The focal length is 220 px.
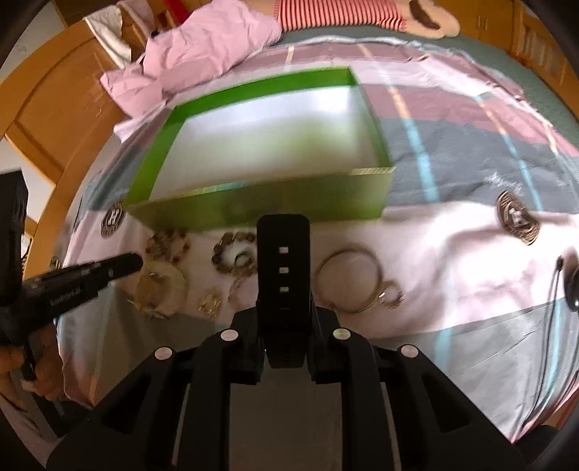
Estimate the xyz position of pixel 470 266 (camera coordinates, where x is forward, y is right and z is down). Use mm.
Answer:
(160, 179, 29)

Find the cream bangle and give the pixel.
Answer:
[160,290]

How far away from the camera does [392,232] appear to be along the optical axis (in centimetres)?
19.7

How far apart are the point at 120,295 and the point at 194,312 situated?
14.0 cm

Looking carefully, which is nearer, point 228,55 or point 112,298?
point 112,298

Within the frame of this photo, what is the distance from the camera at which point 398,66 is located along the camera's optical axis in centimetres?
34.3

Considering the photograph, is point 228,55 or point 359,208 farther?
point 228,55

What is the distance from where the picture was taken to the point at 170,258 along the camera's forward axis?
0.804ft

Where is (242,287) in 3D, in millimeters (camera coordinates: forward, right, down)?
(210, -42, 50)

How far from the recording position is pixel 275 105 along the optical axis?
299 mm

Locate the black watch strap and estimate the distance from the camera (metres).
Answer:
[282, 261], 0.086 metres

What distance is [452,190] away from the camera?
0.199 metres

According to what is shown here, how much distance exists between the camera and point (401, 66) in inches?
13.51

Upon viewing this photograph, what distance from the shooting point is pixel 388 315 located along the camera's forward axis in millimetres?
169

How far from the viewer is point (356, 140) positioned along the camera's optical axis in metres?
0.259

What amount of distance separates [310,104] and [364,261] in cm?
24.5

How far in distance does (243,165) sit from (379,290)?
8.80 inches

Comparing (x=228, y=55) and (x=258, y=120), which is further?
(x=228, y=55)

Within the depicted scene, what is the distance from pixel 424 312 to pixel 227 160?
0.300 m
